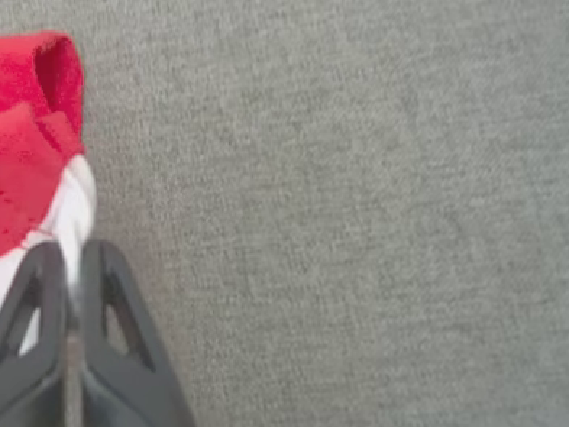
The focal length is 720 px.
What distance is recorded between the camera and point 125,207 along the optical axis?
15.3 centimetres

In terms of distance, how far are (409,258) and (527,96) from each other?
0.043m

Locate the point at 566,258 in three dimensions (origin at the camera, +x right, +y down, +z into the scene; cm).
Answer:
(5.1, 0.8, 15.1)

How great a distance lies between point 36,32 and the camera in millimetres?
169

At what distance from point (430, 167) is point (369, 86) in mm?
22

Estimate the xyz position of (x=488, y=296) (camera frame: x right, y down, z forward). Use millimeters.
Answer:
(37, 15, 149)

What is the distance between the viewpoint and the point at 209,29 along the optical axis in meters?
0.169

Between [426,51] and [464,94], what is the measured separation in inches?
0.50

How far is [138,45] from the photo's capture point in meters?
0.167

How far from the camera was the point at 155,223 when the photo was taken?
0.152 m

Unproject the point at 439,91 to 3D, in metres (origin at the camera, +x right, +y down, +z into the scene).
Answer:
(0.032, -0.026, 0.162)

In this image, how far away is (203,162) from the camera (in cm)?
15.7

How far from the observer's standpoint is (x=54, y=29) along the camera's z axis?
16.9 cm

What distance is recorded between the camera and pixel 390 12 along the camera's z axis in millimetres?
169

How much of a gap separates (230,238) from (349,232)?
0.077ft

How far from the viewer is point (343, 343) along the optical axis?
146mm
